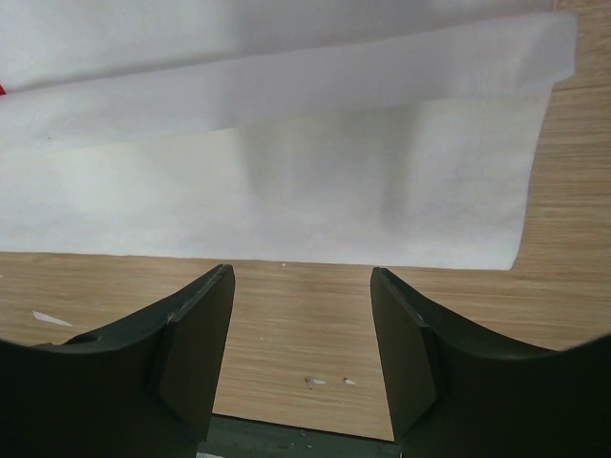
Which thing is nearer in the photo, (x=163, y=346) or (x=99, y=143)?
(x=163, y=346)

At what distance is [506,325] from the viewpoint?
20.9 cm

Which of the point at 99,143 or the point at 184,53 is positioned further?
the point at 99,143

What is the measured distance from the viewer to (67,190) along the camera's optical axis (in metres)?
0.205

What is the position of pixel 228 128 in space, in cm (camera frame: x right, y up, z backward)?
(-3.4, 4.3, -16.1)

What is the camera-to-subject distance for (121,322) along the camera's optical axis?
0.088 meters

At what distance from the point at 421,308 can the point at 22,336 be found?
406mm

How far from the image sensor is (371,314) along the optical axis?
227 millimetres

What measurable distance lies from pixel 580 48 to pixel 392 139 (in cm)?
6.5

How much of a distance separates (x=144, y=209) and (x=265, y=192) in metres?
0.073

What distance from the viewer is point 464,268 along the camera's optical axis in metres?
0.188

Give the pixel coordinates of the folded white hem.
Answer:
(286,181)

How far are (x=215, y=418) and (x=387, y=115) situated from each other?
36.3 cm

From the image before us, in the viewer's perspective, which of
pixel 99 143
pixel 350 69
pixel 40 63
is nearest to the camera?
pixel 350 69

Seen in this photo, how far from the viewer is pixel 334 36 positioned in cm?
12.9

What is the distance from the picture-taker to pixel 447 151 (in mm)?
147

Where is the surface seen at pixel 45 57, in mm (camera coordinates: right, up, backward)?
(-111, 72, -156)

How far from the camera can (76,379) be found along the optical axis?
0.050 meters
